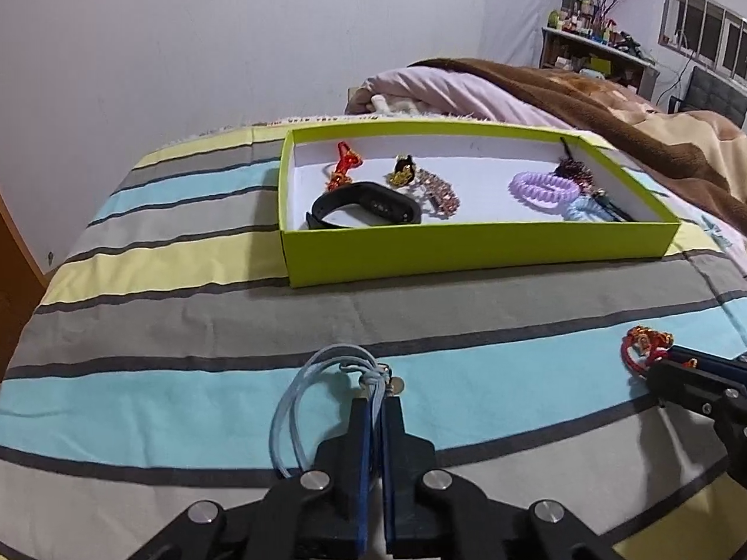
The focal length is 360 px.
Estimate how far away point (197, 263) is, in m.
0.193
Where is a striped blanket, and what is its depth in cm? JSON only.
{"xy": [161, 349], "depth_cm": 15.1}
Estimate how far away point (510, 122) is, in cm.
48.5
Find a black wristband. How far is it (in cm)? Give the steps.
Pixel: (390, 206)
Endpoints: (311, 207), (415, 201)
Apparent span = sqrt((415 - 311)^2 + (207 - 201)^2) = 104 px
Real span ≈ 6.1 cm
Depth = focal length * real span / apparent span = 360 * 6.1 / 104 = 21.1 cm
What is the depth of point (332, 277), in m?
0.178
